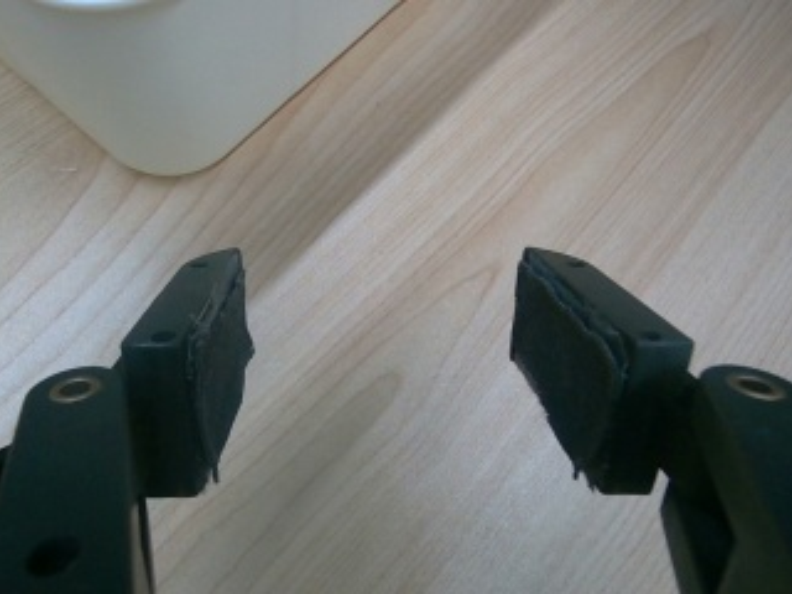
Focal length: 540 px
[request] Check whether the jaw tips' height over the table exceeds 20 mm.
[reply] Yes
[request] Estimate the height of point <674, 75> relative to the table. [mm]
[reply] Its height is 0 mm.
